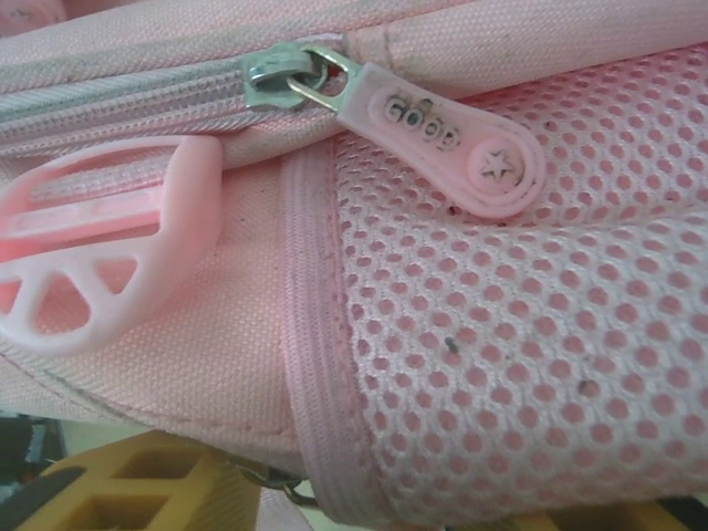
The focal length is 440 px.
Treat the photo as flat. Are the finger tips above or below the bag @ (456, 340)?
below
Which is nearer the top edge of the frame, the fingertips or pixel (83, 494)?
the fingertips
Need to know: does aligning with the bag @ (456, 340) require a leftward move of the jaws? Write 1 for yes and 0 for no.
0
